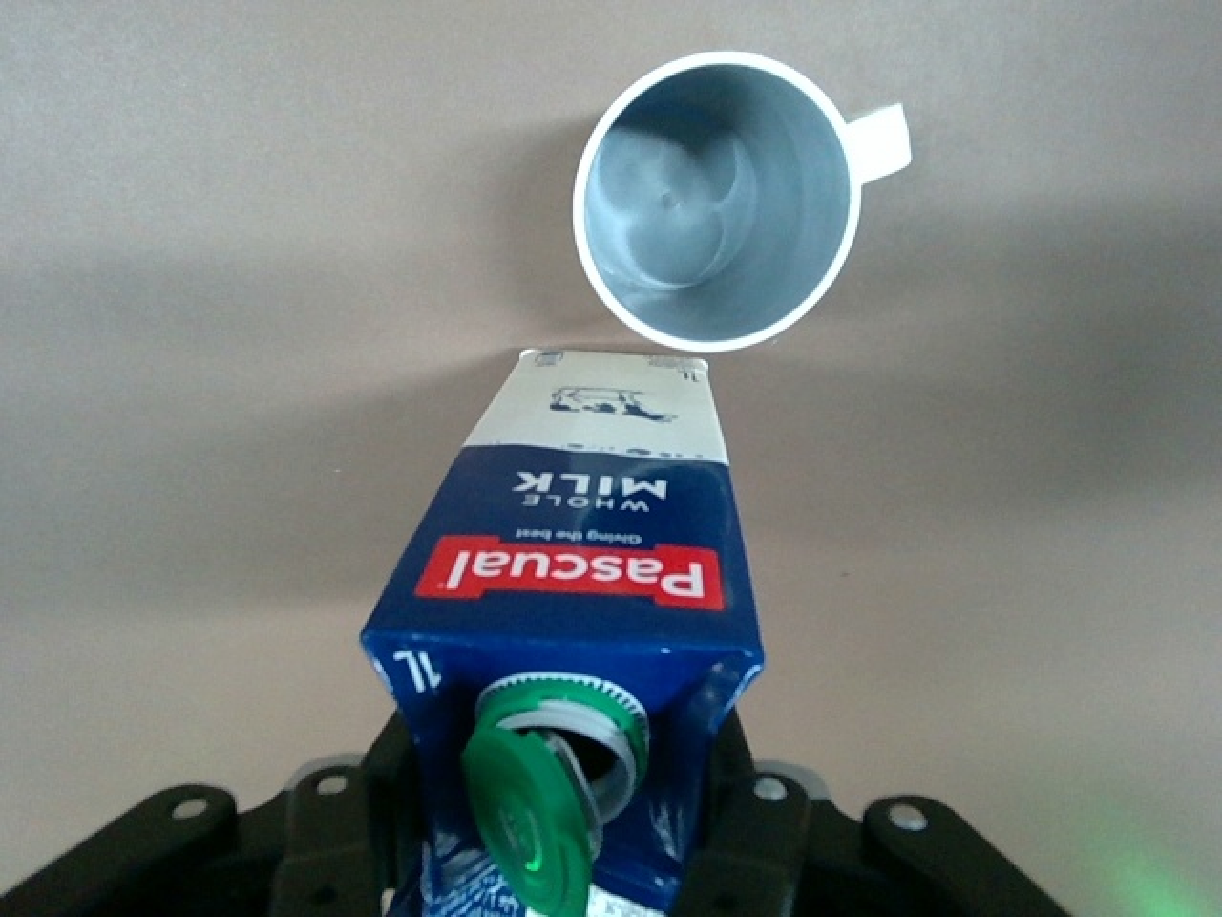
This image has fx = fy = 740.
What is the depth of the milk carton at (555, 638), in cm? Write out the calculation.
True span: about 6.5 cm
Opposite edges: (378, 670), (752, 603)
Span in the image = sqrt((752 - 378)^2 + (670 - 603)^2) = 380 px
Distance = focal length * true span / span in the image = 740 * 6.5 / 380 = 12.7 cm
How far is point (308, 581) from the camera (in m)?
0.34
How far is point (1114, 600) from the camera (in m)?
0.39
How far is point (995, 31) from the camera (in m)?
0.28
